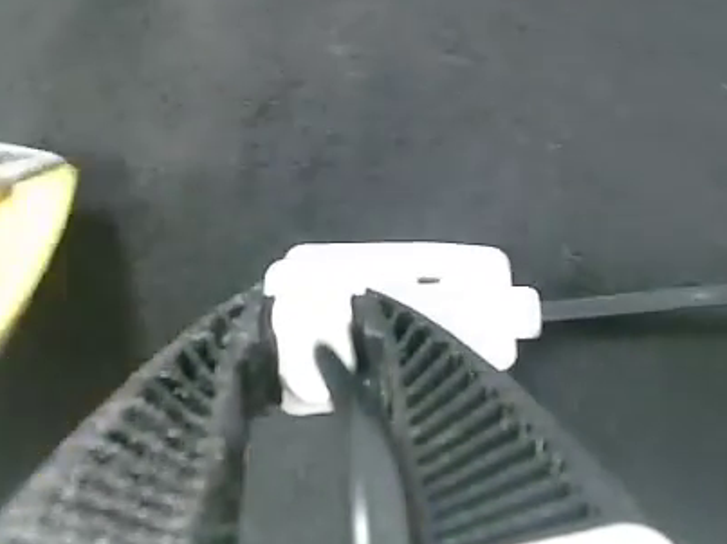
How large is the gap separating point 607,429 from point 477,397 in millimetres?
97

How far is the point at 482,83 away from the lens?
20.4 cm

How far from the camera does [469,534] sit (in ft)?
0.283

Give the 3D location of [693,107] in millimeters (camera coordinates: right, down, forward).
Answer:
(82, -41, 200)

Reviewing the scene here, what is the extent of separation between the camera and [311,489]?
0.188 metres

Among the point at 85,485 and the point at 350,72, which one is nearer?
the point at 85,485

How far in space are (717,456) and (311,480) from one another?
0.296 feet

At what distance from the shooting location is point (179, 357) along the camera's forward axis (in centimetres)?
11.2

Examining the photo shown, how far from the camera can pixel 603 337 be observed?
0.192 metres

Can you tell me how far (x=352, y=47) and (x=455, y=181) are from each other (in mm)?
44

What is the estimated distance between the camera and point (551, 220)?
197mm

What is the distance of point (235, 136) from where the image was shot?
20.4 centimetres

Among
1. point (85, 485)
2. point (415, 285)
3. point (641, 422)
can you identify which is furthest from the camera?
point (641, 422)

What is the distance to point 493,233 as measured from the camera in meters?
0.197

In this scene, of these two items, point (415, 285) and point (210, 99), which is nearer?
point (415, 285)

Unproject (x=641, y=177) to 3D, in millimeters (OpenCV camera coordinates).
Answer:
(68, -23, 198)

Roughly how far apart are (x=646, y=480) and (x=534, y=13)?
4.56 inches
